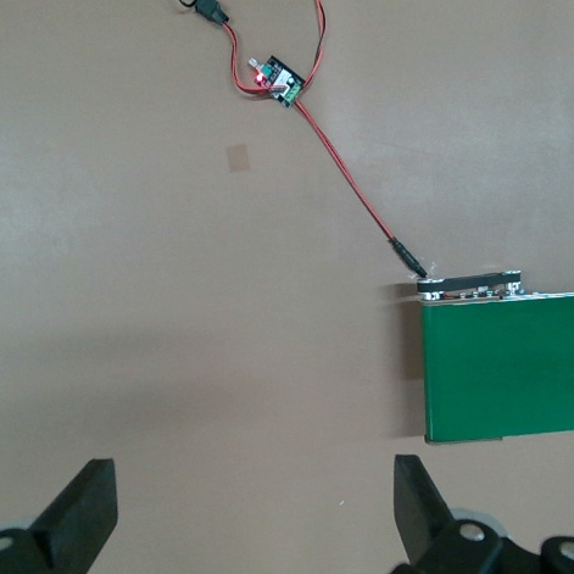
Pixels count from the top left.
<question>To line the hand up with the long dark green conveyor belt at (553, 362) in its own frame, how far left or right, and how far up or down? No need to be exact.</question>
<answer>right by 0.29 m / down by 0.04 m</answer>
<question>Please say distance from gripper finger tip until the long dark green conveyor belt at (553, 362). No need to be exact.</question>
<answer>about 0.44 m</answer>
